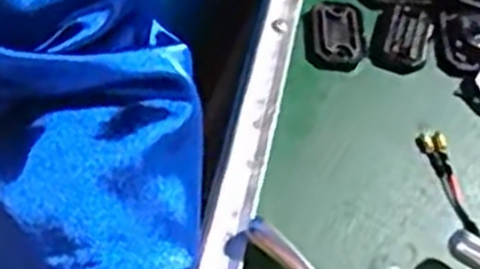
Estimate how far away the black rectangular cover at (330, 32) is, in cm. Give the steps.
Endpoints: (334, 1), (334, 71)
True size ≈ 3.7 cm
Apparent size = 71 − 1 = 70 px
Focal length ≈ 820 px
Distance = focal length × true size / apparent size = 820 × 3.7 / 70 = 43.3 cm
